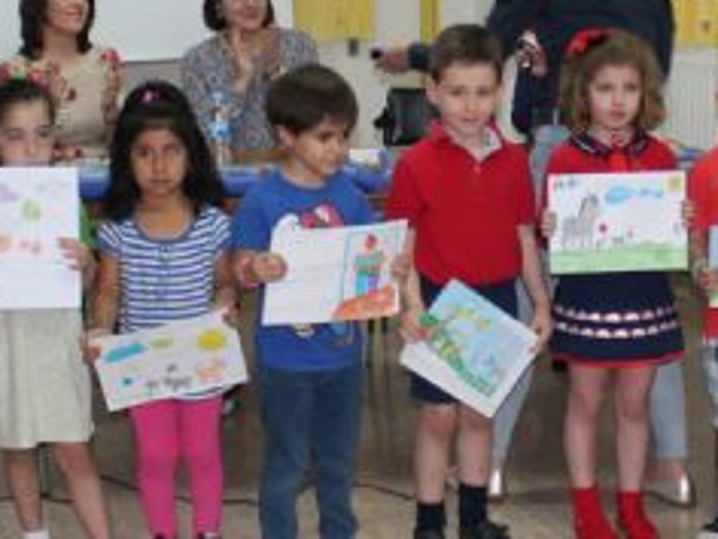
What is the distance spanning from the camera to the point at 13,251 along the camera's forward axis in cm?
318

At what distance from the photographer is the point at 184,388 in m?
3.24

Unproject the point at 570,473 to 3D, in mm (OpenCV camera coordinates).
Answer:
(524, 504, 3926)

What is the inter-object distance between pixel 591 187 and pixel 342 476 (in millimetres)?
799

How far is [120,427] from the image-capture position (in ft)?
15.4

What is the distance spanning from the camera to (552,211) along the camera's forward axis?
3.29 metres

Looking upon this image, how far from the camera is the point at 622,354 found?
3405 mm

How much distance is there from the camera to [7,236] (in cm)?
318

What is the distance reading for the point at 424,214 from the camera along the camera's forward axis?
11.1ft

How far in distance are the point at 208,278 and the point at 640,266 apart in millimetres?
898

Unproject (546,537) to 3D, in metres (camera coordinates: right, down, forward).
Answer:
(0.43, 0.61, 3.64)

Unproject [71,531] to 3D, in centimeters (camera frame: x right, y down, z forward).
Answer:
(-67, 61, 380)

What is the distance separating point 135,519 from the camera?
3.90 metres

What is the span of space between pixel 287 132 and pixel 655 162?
2.69ft

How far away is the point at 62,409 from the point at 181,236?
430mm

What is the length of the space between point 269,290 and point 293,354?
17 centimetres

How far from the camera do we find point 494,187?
3.37 m

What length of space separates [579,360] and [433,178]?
0.51 meters
